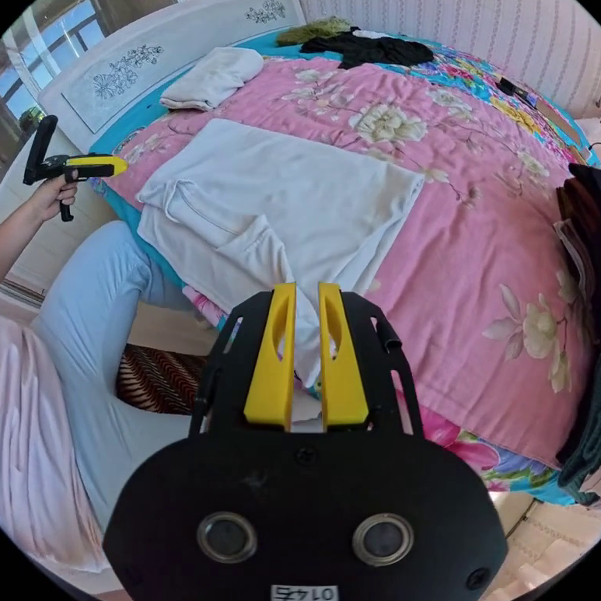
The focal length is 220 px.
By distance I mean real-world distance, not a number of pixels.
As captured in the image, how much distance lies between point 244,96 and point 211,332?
872 millimetres

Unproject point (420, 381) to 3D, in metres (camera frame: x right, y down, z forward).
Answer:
(0.134, 0.093, 0.215)

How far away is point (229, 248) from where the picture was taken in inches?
11.55

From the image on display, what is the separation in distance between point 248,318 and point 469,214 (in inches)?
13.54

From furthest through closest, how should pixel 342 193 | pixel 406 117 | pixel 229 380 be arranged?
pixel 406 117 > pixel 342 193 > pixel 229 380

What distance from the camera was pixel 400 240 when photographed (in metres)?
0.255

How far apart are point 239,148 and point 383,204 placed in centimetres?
30.4

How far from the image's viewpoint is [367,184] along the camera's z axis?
27.1cm

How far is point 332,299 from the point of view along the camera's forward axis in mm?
103

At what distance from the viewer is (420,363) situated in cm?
21.8

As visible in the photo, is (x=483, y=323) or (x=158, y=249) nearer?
(x=483, y=323)

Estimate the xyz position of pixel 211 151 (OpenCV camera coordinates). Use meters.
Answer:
(-0.186, -0.301, 0.362)

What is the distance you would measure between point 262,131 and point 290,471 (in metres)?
0.511

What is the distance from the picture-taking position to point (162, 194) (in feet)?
1.147

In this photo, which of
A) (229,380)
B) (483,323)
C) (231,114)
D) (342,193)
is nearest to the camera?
(229,380)

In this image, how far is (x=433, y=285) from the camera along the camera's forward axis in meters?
0.232

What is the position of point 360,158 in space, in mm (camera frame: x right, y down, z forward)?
(93, -219, 286)

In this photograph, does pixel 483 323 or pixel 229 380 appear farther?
pixel 483 323

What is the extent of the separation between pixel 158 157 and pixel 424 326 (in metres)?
0.670

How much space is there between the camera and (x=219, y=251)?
0.979ft

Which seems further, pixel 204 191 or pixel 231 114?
pixel 231 114

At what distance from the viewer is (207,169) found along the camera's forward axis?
0.344 metres

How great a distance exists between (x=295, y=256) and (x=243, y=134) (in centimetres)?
33.3
